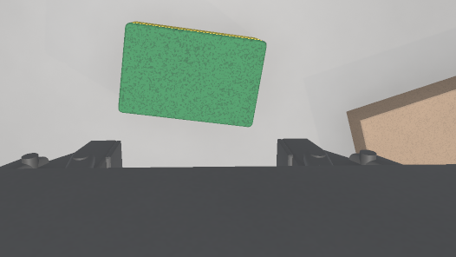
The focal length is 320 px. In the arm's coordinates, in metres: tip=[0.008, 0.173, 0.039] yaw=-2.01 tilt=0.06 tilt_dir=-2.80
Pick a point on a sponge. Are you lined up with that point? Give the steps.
Sponge: pixel (190, 74)
Going straight down, the gripper lands at: (192, 89)
Error right in the image ≈ -0.001 m
Error up in the image ≈ 0.011 m
Image right, in the arm's axes = (cos(yaw), sin(yaw)) = (cos(-2.01), sin(-2.01)) = (-0.425, -0.905)
Image up, in the arm's axes = (-sin(yaw), cos(yaw)) = (0.905, -0.425)
Move = error right * image right + error up * image up = -0.001 * (-0.425, -0.905) + 0.011 * (0.905, -0.425) = (0.010, -0.004) m
Goal = tip + move = (0.008, 0.173) + (0.010, -0.004) = (0.018, 0.169) m
Length of the move = sqrt(0.010^2 + (-0.004)^2) = 0.011 m
Lined up (within 0.02 m)? 0.011 < 0.02, so yes
